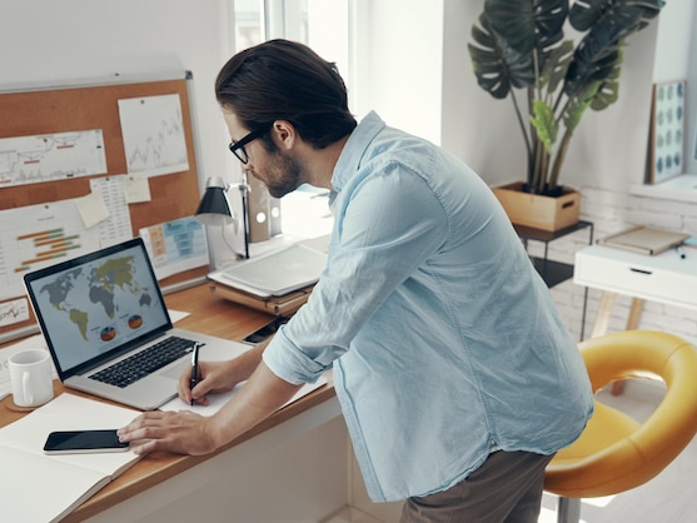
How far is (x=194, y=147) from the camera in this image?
7.36 feet

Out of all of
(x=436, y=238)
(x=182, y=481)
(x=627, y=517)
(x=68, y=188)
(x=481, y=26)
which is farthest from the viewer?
(x=481, y=26)

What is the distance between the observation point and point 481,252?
4.12ft

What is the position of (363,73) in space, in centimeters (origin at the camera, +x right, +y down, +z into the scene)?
(6, -72, 307)

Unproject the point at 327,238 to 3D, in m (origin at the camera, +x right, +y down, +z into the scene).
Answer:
(-0.07, -0.08, 2.72)

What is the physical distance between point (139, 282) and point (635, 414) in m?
2.14

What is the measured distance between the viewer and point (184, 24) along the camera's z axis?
84.3 inches

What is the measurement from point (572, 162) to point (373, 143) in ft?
7.86

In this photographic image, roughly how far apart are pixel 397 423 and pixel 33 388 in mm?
729

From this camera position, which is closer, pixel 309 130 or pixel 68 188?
pixel 309 130

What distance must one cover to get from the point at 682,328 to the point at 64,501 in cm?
270

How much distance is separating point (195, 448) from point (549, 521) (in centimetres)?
152

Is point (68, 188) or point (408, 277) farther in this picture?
point (68, 188)

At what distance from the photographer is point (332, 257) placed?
1.23 metres

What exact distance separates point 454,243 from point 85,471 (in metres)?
0.72

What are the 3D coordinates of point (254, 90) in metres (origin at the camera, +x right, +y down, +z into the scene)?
(-0.15, -0.27, 1.30)

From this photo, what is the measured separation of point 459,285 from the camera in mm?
1261

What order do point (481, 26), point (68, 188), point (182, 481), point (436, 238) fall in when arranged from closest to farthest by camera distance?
point (436, 238)
point (182, 481)
point (68, 188)
point (481, 26)

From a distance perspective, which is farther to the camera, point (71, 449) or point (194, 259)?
point (194, 259)

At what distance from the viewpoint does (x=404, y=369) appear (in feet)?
4.26

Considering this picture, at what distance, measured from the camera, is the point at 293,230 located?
2786 mm

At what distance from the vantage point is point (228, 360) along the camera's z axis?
164cm

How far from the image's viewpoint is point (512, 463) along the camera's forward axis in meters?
1.37
